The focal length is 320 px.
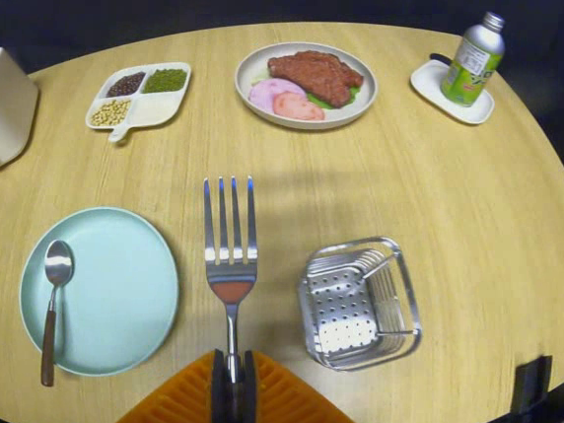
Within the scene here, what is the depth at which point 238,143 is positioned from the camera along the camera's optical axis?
39.7 centimetres

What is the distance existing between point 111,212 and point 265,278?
7.54 inches

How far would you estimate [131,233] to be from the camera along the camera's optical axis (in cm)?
32.9

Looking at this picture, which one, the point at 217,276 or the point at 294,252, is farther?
the point at 294,252

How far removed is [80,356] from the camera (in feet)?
0.867

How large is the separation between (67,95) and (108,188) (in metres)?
0.312

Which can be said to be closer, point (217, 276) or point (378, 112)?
point (217, 276)

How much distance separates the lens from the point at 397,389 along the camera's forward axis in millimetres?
258

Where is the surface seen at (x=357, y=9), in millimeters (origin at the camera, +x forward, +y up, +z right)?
(548, 491, 180)

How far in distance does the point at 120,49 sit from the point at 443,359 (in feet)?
2.644

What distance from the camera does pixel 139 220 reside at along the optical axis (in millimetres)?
322

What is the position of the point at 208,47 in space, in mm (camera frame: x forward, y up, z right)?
(513, 347, -123)

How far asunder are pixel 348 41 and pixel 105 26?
20.18 inches

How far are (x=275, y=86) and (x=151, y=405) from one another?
0.437m

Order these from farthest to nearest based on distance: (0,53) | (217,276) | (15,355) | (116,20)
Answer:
(116,20) → (0,53) → (15,355) → (217,276)

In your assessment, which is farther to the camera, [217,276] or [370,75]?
[370,75]

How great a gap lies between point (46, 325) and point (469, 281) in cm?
45.8

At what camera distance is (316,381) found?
0.268 meters

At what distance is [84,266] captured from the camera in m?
0.316

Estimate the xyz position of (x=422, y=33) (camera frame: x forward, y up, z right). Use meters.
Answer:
(0.528, 0.422, 0.309)

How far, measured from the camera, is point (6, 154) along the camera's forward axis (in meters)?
0.382

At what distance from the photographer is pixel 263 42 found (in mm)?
509

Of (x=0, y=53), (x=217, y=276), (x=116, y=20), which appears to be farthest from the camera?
(x=116, y=20)
